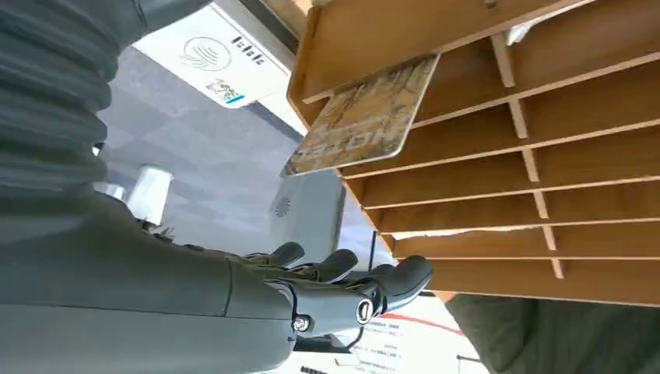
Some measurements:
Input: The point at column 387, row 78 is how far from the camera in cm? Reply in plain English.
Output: The range from the camera to the point at column 387, row 78 is 14.2 centimeters.
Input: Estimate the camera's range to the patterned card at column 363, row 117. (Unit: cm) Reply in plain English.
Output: The distance from the camera to the patterned card at column 363, row 117 is 12.8 centimeters.
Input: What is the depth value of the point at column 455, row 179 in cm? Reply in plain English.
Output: Seen from the camera, the point at column 455, row 179 lies at a depth of 17.9 centimeters.
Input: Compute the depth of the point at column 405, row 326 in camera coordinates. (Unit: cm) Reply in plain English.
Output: In camera coordinates, the point at column 405, row 326 has a depth of 519.2 centimeters.
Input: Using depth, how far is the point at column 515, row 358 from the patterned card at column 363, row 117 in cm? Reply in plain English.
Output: The estimated distance from the patterned card at column 363, row 117 to the point at column 515, row 358 is 65.5 centimeters.
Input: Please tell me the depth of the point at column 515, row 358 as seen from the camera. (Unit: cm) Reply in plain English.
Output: The distance between the lens and the point at column 515, row 358 is 59.7 centimeters.
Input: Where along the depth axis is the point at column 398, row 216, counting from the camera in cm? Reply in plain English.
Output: The point at column 398, row 216 has a depth from the camera of 22.5 centimeters.
